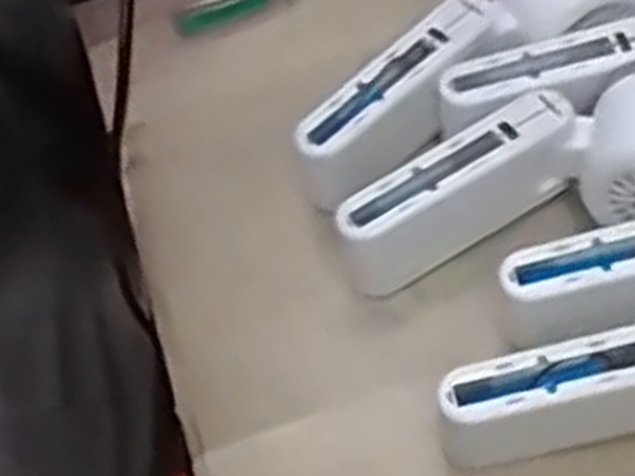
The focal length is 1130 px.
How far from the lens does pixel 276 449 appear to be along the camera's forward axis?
413 mm

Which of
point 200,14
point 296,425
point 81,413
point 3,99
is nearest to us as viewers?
point 296,425

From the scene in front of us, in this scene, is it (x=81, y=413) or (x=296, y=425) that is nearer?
(x=296, y=425)

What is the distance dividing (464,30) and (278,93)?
0.305ft

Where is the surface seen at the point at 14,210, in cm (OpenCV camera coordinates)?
(-17.2, -1.5, 66.6)

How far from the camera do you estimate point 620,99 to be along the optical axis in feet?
1.404

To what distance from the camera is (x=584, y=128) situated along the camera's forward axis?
43.8 cm

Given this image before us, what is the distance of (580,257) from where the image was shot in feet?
1.326

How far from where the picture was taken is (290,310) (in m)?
0.444

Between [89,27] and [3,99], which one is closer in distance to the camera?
[89,27]

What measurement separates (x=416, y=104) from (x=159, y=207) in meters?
0.119

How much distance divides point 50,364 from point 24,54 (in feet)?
0.765

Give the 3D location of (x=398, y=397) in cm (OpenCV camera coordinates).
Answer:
(3.0, 5.9, 41.5)

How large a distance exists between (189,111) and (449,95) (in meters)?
0.125

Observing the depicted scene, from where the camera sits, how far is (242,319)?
44.9 cm

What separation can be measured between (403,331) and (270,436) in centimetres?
6.4

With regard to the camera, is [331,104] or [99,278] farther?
[99,278]

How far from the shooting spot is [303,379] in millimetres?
428

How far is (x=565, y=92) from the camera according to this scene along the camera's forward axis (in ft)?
1.450

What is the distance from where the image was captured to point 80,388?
2.027 ft

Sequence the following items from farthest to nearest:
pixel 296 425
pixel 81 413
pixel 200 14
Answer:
pixel 81 413 → pixel 200 14 → pixel 296 425

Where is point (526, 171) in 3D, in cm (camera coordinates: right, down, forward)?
(8.1, -2.6, 43.5)

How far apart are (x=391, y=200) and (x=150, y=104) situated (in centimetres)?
14.1
